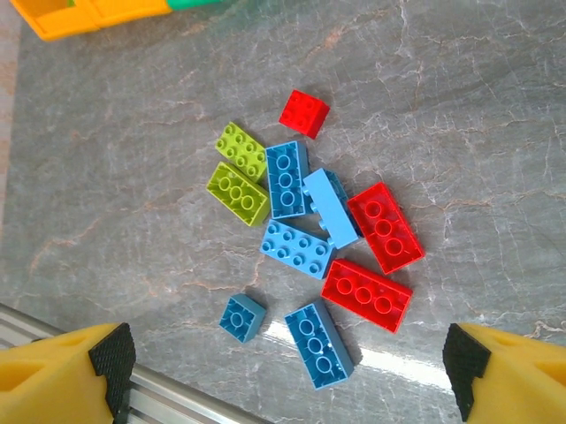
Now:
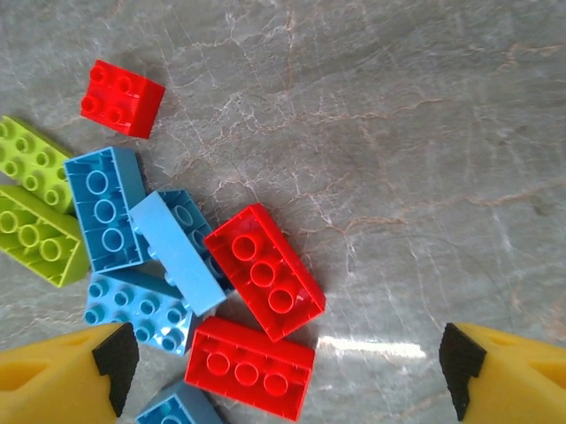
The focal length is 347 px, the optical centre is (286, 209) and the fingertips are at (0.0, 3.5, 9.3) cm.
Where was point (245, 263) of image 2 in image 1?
[372, 220]
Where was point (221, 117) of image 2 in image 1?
[365, 127]
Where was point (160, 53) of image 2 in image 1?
[329, 86]
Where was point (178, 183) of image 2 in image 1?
[330, 168]
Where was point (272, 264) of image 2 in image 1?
[391, 222]
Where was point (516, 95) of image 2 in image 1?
out of view
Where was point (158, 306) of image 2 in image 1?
[310, 243]
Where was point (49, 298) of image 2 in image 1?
[235, 238]
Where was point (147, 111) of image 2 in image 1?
[317, 122]
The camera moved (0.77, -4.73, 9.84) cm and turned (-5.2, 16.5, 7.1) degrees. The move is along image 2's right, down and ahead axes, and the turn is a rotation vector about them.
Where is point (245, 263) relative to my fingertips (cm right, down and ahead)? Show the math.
In image 1: (372, 220)
Lens distortion: small
With the camera's turn undone = (372, 220) rotated by (5.2, -16.5, -7.1) degrees = (269, 184)
Parallax in y = 184 − 263 = -79 px
Pixels from centre = 184 − 209 = -25 px
Depth = (focal length × move down − pixels from centre × move ahead) / parallax = (347 × (-4.73) − (-25) × 9.84) / (-79) = (-1641.31 − (-246)) / (-79) = -1395.31 / (-79) = 17.7 cm
Right of the camera = (x − centre x) × depth / focal length = (245 − 286) × 17.7 / 347 = -2.1 cm
Down from the camera = (y − centre y) × depth / focal length = (263 − 209) × 17.7 / 347 = 2.8 cm
Offset = (right, down, depth) − fingertips = (-2.1, 2.8, 17.7) − (0.0, 3.5, 9.3) = (-2.1, -0.7, 8.4) cm
Between the fingers? no
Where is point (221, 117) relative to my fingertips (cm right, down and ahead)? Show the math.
In image 1: (365, 127)
Lens distortion: small
With the camera's turn undone = (365, 127) rotated by (5.2, -16.5, -7.1) degrees = (252, 92)
Parallax in x = 252 − 221 = 31 px
Pixels from centre = 252 − 286 = -34 px
Depth = (focal length × move right − pixels from centre × move ahead) / parallax = (347 × 0.77 − (-34) × 9.84) / 31 = (267.19 − (-334.56)) / 31 = 601.75 / 31 = 19.4 cm
Right of the camera = (x − centre x) × depth / focal length = (221 − 286) × 19.4 / 347 = -3.6 cm
Down from the camera = (y − centre y) × depth / focal length = (117 − 209) × 19.4 / 347 = -5.1 cm
Offset = (right, down, depth) − fingertips = (-3.6, -5.1, 19.4) − (0.0, 3.5, 9.3) = (-3.6, -8.6, 10.1) cm
Between the fingers? no
